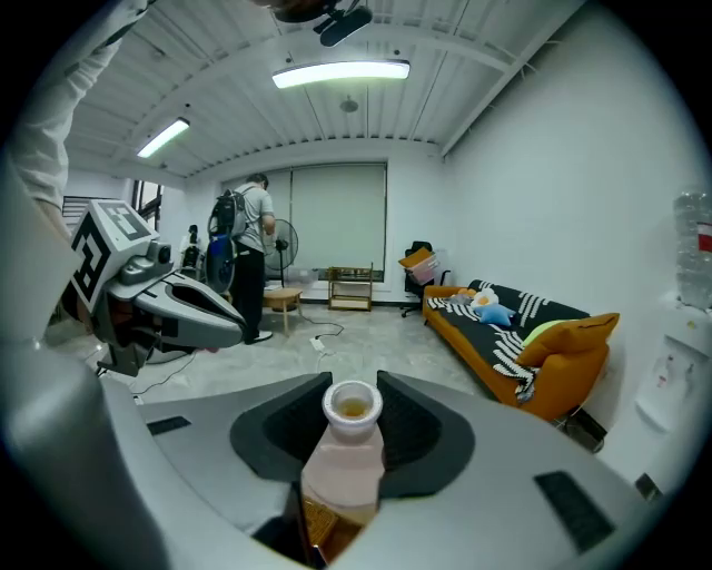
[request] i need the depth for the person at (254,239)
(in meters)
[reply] Depth: 1.34 meters.
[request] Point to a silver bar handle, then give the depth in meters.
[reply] The camera can't see the silver bar handle from here.
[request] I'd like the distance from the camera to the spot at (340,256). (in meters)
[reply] Close to 3.02 meters.
